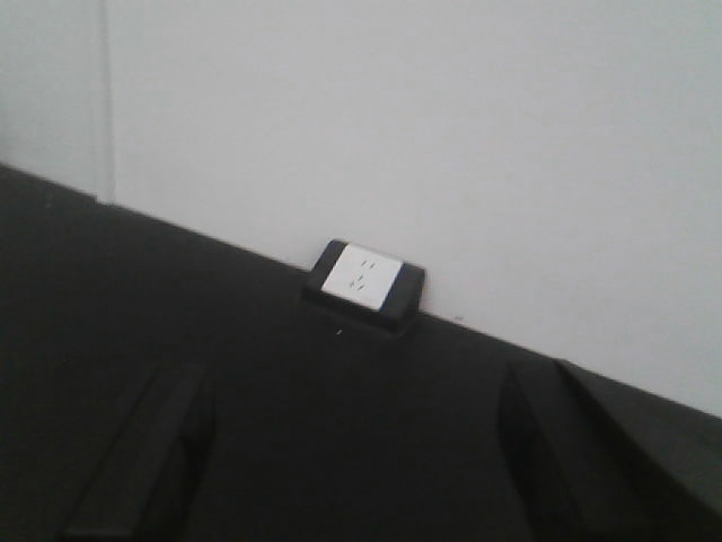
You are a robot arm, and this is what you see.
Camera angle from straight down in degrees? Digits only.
64
